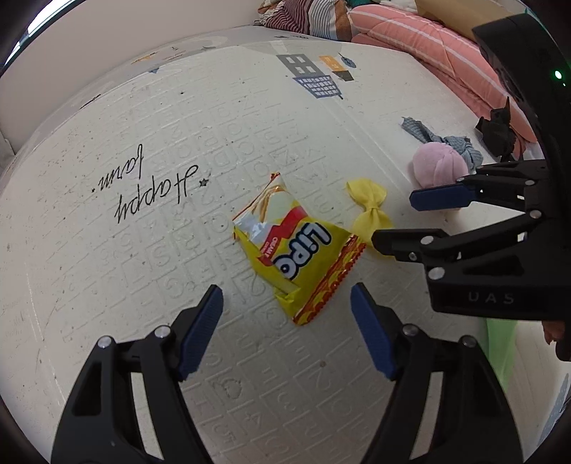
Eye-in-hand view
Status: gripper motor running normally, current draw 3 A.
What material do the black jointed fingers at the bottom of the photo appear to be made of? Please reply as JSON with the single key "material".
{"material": "plastic"}
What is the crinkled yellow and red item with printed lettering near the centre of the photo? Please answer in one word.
Wrapper
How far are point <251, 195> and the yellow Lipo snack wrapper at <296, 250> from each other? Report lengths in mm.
approx. 62 mm
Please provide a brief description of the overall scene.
Black mechanical gripper parts extend into view over a pale, printed surface on which several small items lie. Striped fabrics are visible along the upper edge, and a green item is partly hidden at the lower right.
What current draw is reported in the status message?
The reported current draw is 3 A.
